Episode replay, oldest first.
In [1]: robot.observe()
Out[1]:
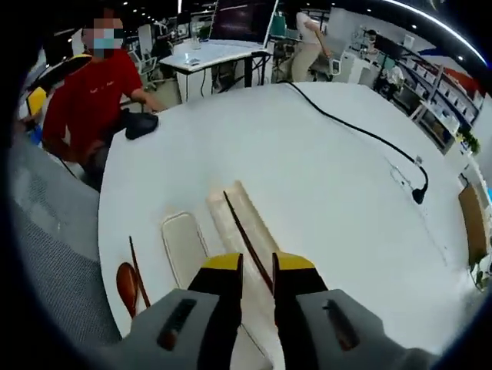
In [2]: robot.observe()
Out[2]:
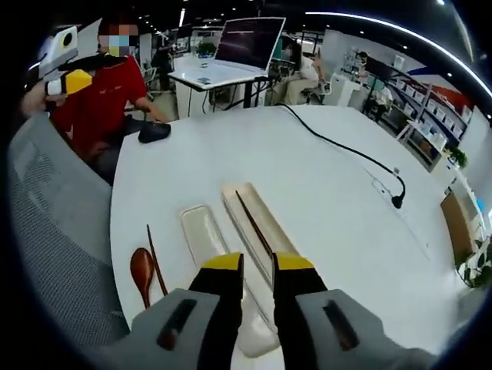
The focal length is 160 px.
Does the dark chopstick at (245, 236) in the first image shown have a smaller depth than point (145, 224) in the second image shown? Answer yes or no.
Yes.
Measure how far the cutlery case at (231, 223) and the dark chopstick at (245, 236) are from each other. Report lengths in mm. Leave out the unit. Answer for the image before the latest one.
25
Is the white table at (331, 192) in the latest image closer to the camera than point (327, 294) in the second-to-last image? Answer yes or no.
No.
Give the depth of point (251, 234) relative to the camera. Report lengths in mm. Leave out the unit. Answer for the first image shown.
189
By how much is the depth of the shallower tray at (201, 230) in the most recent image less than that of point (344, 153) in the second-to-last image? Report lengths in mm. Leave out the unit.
63
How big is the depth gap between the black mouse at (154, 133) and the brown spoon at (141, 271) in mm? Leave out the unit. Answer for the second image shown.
203
